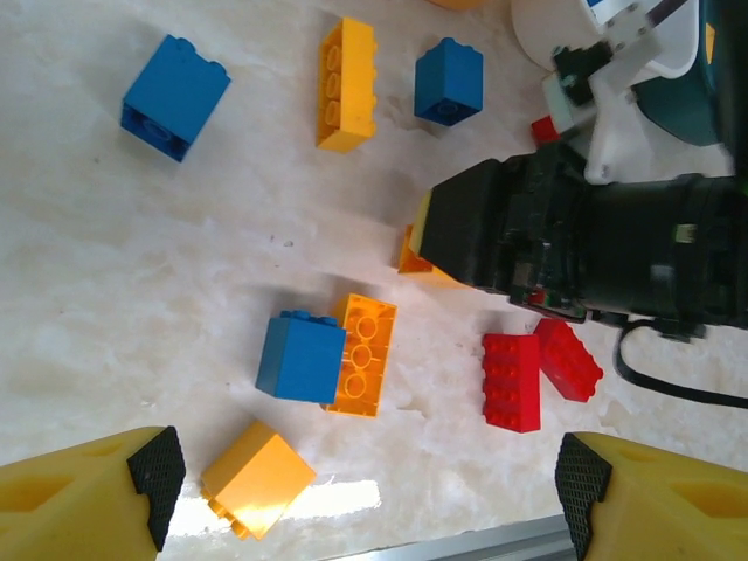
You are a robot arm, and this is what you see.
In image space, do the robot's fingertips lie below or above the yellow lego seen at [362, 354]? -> below
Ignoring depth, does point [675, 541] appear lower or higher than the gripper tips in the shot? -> lower
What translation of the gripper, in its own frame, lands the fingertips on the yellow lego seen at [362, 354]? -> left: 0.1 in; down: 3.0 in; forward: 5.6 in
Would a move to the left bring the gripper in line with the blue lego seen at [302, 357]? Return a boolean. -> true
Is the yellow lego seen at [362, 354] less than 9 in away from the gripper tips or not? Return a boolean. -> true
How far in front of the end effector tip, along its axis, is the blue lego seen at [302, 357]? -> 4.5 in
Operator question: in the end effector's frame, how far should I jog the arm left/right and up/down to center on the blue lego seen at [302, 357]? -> left: 1.3 in; down: 2.3 in
